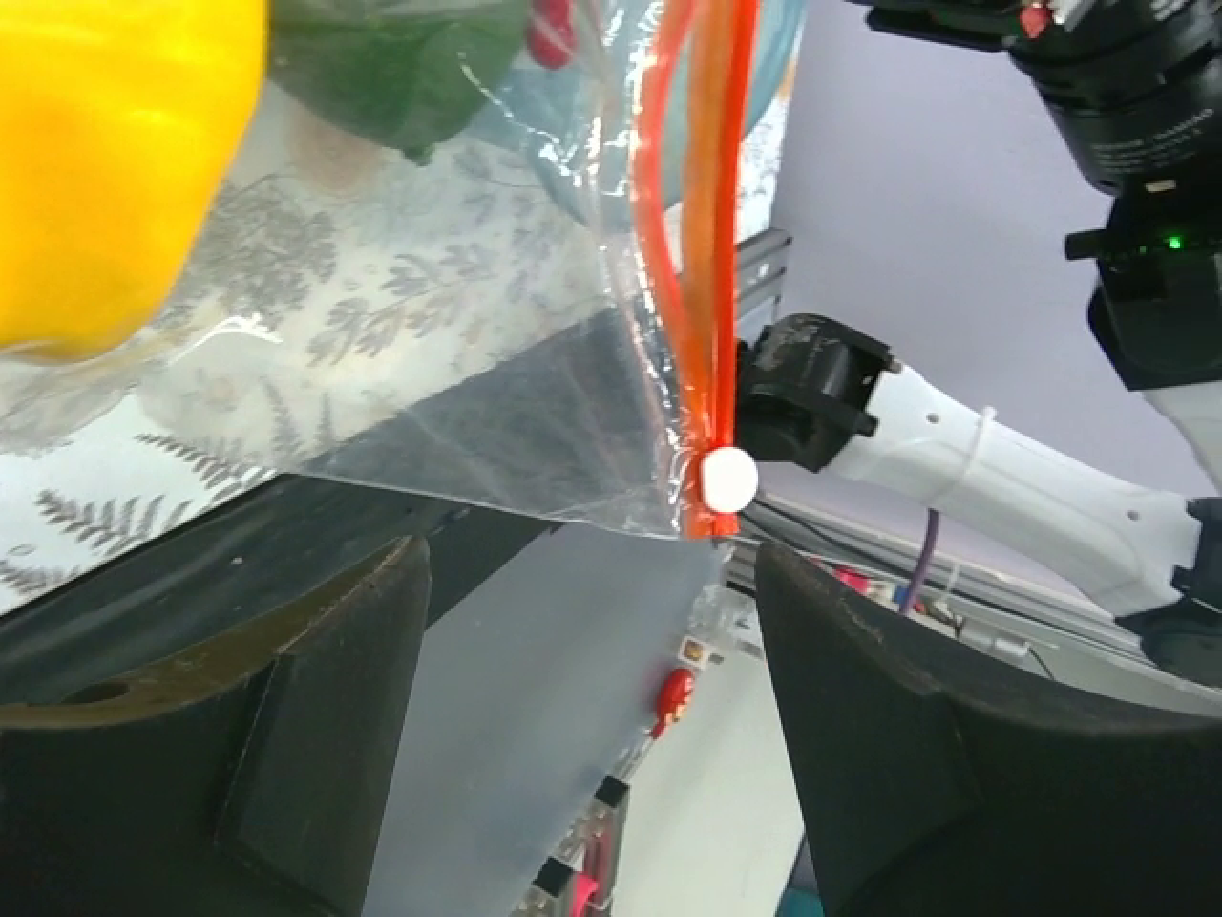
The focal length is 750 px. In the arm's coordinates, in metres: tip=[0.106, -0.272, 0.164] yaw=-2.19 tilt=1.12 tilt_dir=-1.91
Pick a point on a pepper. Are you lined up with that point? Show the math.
Pepper: at (128, 96)
Where the gripper would land, going straight down: (118, 388)
Gap right in the picture ≈ -0.027 m
Gap up in the picture ≈ 0.083 m
Picture right, in the arm's axes = (cos(yaw), sin(yaw)) = (cos(-2.19), sin(-2.19)) = (-0.580, -0.814)
Picture up, in the arm's axes = (-sin(yaw), cos(yaw)) = (0.814, -0.580)
Move = gap right × picture right + gap up × picture up = -0.027 × (-0.580, -0.814) + 0.083 × (0.814, -0.580) = (0.083, -0.026) m
Target = tip + move = (0.106, -0.272) + (0.083, -0.026) = (0.189, -0.298) m
Length of the move = √(0.083² + (-0.026)²) = 0.087 m
Lined up (within 0.02 m)? 0.087 ≥ 0.02, so no
